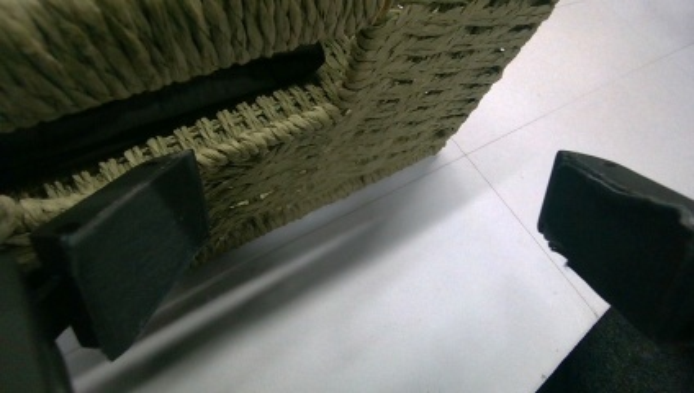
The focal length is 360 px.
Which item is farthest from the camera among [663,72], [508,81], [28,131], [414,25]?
[663,72]

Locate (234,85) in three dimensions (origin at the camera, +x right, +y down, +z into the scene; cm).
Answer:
(-5.5, -5.4, 17.2)

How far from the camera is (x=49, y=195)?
132 mm

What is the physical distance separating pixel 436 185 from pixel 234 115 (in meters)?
0.110

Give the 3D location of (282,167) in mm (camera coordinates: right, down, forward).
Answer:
(-23, -10, 126)

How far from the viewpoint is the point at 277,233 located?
0.157m

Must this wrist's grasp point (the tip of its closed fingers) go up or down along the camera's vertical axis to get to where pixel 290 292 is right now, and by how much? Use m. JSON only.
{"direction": "down", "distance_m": 0.044}

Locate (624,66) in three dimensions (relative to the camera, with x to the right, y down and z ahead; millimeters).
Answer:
(248, -117, 316)

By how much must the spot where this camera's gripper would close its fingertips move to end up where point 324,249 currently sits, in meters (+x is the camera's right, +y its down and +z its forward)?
(-0.015, 0.028, 0.051)

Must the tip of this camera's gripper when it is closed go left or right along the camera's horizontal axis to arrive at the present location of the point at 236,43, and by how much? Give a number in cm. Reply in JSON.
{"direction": "left", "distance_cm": 2.4}

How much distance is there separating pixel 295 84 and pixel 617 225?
0.162 metres

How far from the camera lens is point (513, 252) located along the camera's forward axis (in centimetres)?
18.4

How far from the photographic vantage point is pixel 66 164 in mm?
136

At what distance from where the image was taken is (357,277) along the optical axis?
15.6 centimetres

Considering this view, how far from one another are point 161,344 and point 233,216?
5.2 centimetres

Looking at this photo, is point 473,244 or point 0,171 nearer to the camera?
point 0,171

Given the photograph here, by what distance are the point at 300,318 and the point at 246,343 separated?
0.072 ft

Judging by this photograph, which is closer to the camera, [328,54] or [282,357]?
[282,357]

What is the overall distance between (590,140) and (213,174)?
25.9 centimetres

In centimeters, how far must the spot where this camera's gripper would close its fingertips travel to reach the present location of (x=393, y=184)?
8.1

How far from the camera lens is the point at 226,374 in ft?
0.412

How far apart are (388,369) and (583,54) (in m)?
0.317

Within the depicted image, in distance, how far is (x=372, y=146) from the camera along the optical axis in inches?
5.90

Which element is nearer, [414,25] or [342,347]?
[414,25]

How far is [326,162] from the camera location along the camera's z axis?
142 mm

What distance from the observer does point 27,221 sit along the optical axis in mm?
67

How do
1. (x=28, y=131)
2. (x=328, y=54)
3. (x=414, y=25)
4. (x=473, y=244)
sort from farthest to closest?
(x=328, y=54), (x=473, y=244), (x=28, y=131), (x=414, y=25)
